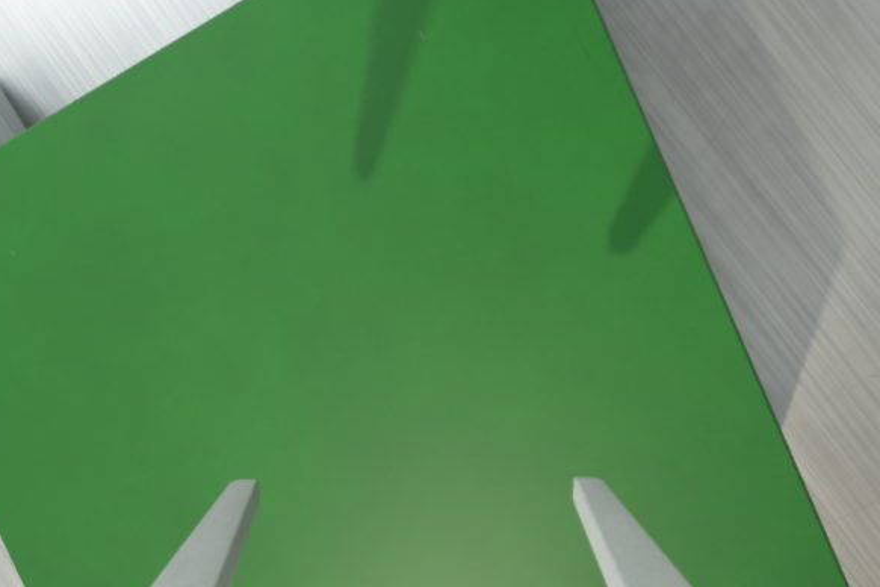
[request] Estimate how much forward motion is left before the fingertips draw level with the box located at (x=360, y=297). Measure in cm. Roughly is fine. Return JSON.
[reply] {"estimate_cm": 5}
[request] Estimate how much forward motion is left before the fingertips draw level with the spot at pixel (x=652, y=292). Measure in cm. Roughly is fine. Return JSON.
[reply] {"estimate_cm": 3}
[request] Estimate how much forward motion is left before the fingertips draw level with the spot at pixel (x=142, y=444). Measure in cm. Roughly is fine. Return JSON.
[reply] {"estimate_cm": 6}
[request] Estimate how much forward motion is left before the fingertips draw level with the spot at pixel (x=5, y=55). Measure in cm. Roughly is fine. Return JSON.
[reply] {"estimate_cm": 17}
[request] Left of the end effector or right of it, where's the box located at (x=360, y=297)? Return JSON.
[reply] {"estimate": "left"}
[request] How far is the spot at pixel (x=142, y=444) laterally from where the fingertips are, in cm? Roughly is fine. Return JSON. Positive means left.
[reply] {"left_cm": 8}
